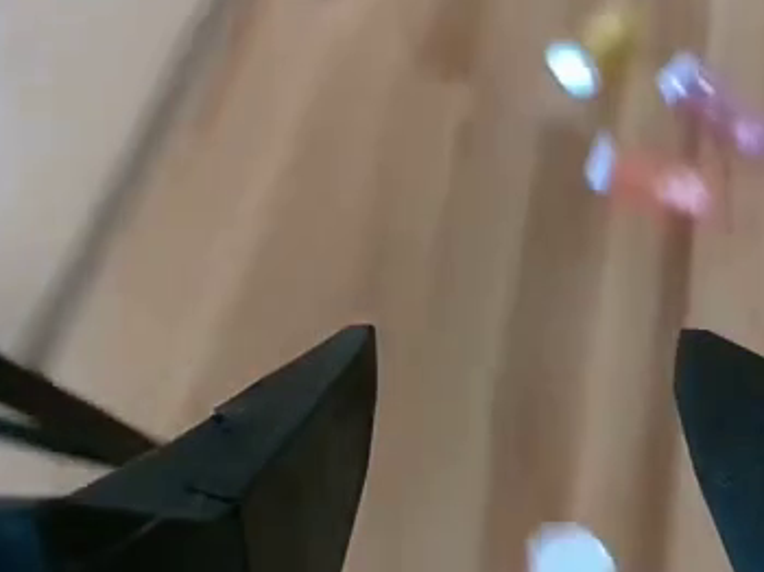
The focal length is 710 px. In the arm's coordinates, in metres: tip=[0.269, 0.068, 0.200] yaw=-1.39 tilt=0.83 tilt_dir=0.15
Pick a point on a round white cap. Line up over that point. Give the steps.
Round white cap: at (570, 559)
Going straight down, the gripper lands at: (487, 520)
Error right in the picture ≈ 0.035 m
Error up in the picture ≈ -0.016 m
Picture right, in the arm's axes = (cos(yaw), sin(yaw)) = (cos(-1.39), sin(-1.39)) = (0.180, -0.984)
Picture up, in the arm's axes = (-sin(yaw), cos(yaw)) = (0.984, 0.180)
Move = error right × picture right + error up × picture up = 0.035 × (0.180, -0.984) + (-0.016) × (0.984, 0.180) = (-0.009, -0.037) m
Goal = tip + move = (0.269, 0.068) + (-0.009, -0.037) = (0.260, 0.031) m
Length of the move = √((-0.009)² + (-0.037)²) = 0.038 m
Already lined up (within 0.02 m)? 0.038 ≥ 0.02, so no
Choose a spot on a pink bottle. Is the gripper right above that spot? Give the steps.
Pink bottle: at (693, 92)
Going straight down, the gripper lands at: (487, 520)
Error right in the picture ≈ 0.119 m
Error up in the picture ≈ 0.226 m
Picture right, in the arm's axes = (cos(yaw), sin(yaw)) = (cos(-1.39), sin(-1.39)) = (0.180, -0.984)
Picture up, in the arm's axes = (-sin(yaw), cos(yaw)) = (0.984, 0.180)
Move = error right × picture right + error up × picture up = 0.119 × (0.180, -0.984) + 0.226 × (0.984, 0.180) = (0.244, -0.076) m
Goal = tip + move = (0.269, 0.068) + (0.244, -0.076) = (0.513, -0.008) m
Length of the move = √(0.244² + (-0.076)²) = 0.256 m
Lined up (within 0.02 m)? 0.256 ≥ 0.02, so no
